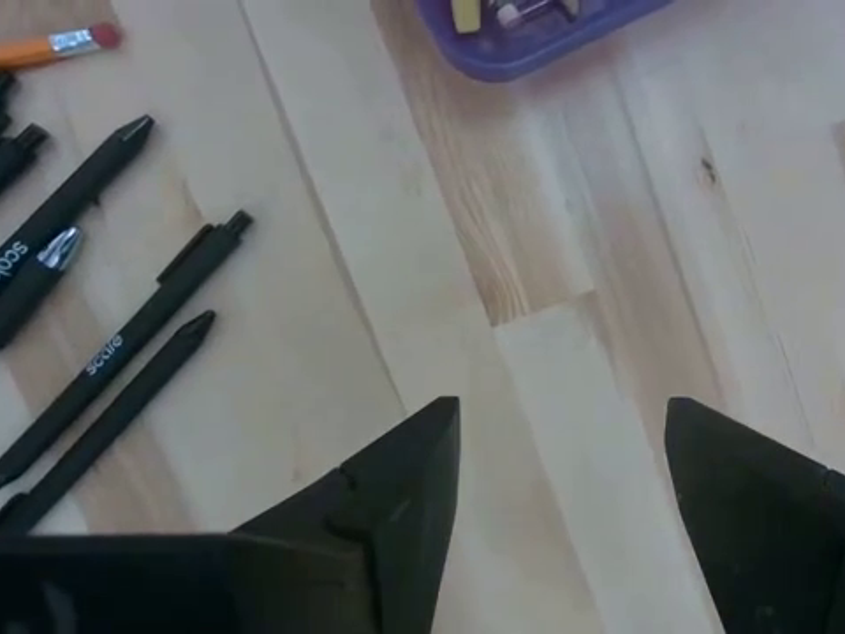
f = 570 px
Should a hand pushing the dark pen at pixel (57, 213) toward the gripper rest on its left side, camera's view?
Answer:
yes
If a spotlight sweeping sideways lit the black pen at pixel (213, 243) first and then the dark pen at pixel (57, 213), which way was it moving, right or left?
Answer:
left
